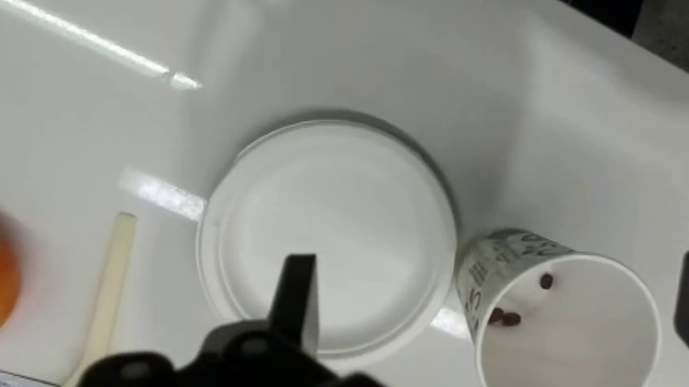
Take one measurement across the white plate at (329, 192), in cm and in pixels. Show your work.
Physical size ≈ 14.8 cm
Edges: (218, 186), (448, 290)
Apparent size = √((448 − 218)² + (290 − 186)²) = 252 px
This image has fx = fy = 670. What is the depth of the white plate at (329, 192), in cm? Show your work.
Distance from the camera = focal length × physical size / apparent size = 670 × 14.8 / 252 = 39.3 cm
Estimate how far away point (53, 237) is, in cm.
38.4
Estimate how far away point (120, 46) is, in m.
0.37
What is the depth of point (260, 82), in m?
0.38
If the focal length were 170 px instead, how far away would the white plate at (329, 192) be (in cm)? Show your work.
Distance from the camera = focal length × physical size / apparent size = 170 × 14.8 / 252 = 10.0 cm
